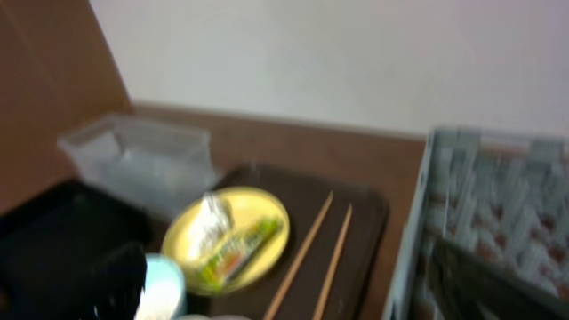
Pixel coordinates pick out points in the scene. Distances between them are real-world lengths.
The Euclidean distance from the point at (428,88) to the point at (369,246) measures 34.2 cm.
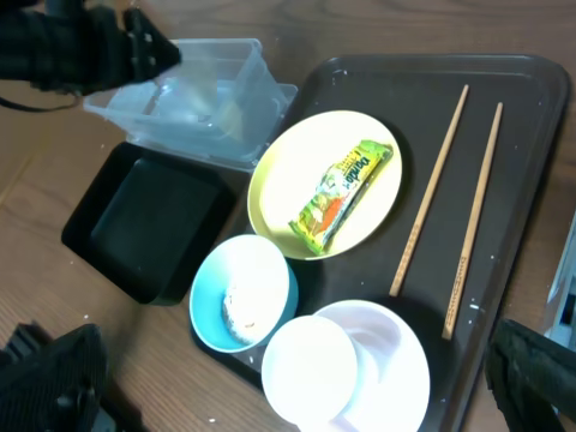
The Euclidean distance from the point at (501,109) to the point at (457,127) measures 4.2 cm.
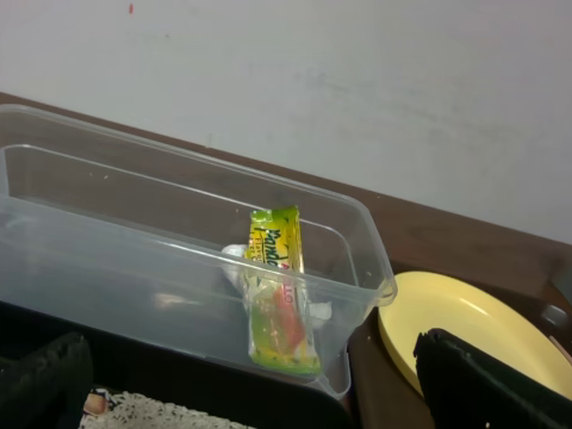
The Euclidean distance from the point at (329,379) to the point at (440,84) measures 44.4 cm.
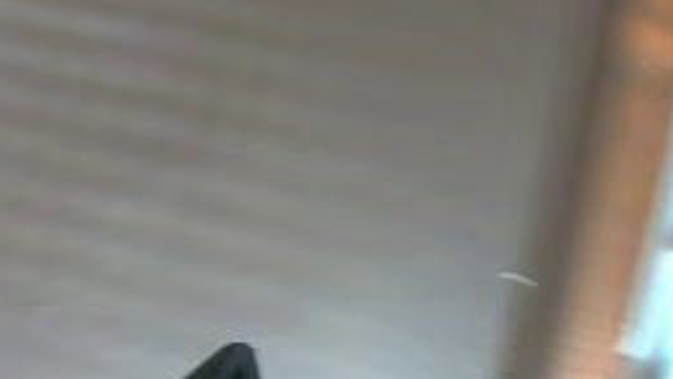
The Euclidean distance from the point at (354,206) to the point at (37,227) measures 13.2 cm.
